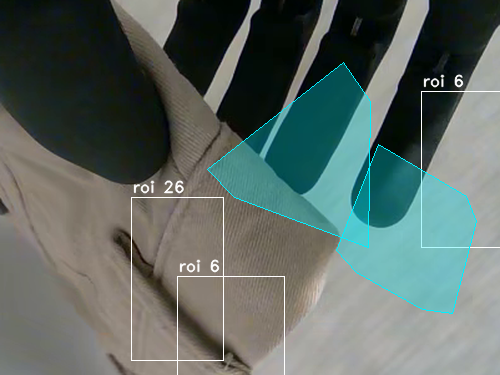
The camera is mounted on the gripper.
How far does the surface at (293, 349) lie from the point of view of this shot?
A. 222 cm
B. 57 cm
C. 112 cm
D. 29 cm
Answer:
B. 57 cm
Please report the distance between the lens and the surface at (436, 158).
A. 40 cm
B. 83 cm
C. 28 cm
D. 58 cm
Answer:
D. 58 cm
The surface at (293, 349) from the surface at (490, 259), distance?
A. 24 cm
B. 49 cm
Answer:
A. 24 cm
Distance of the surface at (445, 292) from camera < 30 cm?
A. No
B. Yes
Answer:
A. No
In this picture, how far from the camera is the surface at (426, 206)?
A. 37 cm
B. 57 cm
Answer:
B. 57 cm
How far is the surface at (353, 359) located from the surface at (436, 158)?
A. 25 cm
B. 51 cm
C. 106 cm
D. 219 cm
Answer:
A. 25 cm
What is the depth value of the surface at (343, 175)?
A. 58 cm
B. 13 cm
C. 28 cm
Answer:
A. 58 cm
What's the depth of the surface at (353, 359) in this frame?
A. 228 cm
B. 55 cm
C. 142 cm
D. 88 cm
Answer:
B. 55 cm
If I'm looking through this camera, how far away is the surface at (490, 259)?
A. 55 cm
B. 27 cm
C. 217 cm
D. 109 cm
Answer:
A. 55 cm
